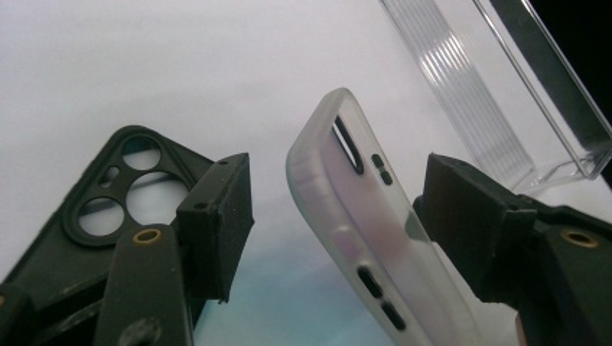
Point x=266, y=20 from the black phone case near x=51, y=244, distance, in m? Answer in JSON.

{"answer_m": 0.201}

Point x=303, y=82 from point x=124, y=201, distance, in m? Answer in JSON.

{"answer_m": 0.148}

Point x=370, y=114 from point x=178, y=156, distance, in m? Answer in JSON.

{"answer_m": 0.158}

Point x=208, y=162 from point x=391, y=78, distance, in m? Answer in JSON.

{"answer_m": 0.192}

which is nearer, point x=266, y=20 or the black phone case near x=51, y=244
Answer in JSON.

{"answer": "black phone case near x=51, y=244"}

hey which is further back, point x=303, y=82 or point x=391, y=78
Answer in JSON.

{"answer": "point x=391, y=78"}

